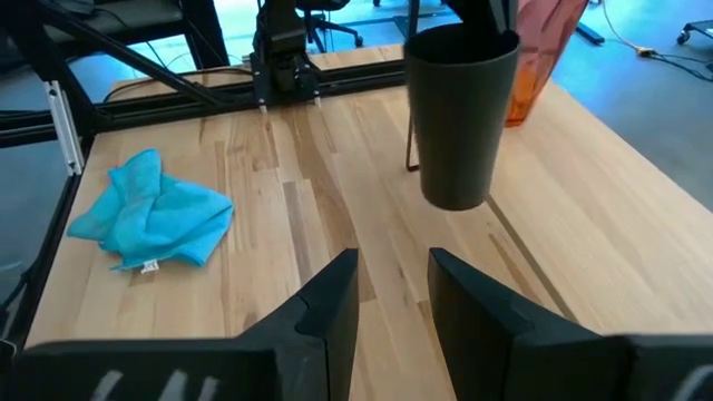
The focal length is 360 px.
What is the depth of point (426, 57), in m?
0.269
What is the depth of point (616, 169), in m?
0.600
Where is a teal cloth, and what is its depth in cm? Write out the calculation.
Location: (157, 218)
Opposite edges: (120, 270), (180, 180)
Apparent span = sqrt((180 - 120)**2 + (270 - 180)**2) = 108 px
Physical span ~ 14.2 cm
Depth = focal length * physical span / apparent span = 360 * 14.2 / 108 = 47.3 cm
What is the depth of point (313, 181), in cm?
58.8
